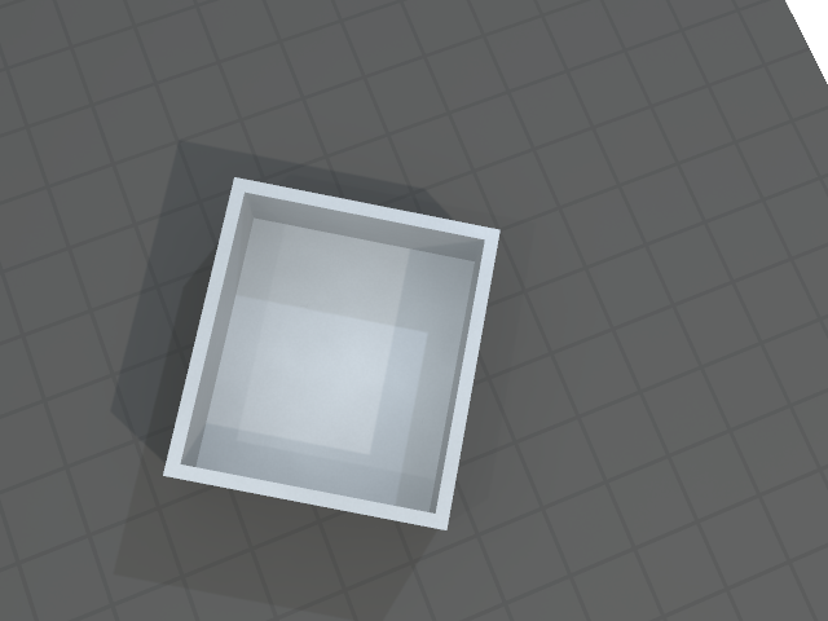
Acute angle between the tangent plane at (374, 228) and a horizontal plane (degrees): 90°
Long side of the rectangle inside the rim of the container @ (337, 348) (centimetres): 7.8 centimeters
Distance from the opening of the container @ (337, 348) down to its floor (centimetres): 2.5 centimeters
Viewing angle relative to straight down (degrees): 12°
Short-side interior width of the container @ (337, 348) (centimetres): 7.0 centimeters
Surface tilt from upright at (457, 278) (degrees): 90°
